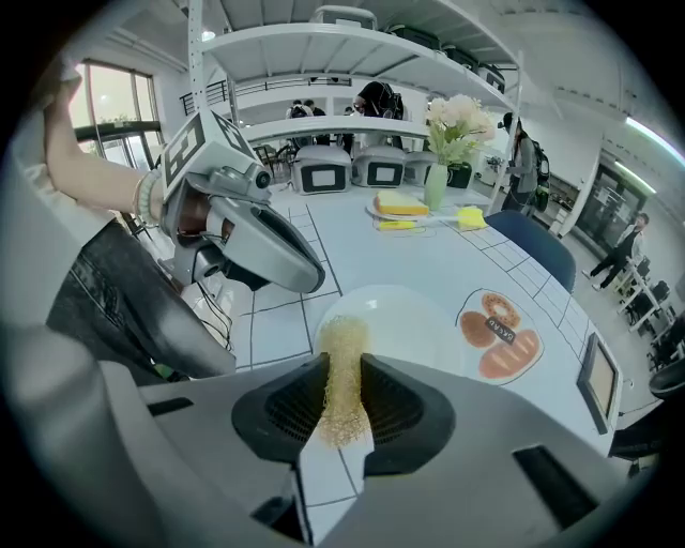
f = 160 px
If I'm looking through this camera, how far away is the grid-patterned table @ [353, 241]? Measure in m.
0.301 meters
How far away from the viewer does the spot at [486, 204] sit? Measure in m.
1.146 meters
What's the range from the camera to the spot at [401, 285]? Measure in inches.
8.7 inches
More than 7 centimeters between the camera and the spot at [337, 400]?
yes
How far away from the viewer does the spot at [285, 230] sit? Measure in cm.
15.3 centimeters
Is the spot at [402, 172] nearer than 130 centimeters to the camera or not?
yes
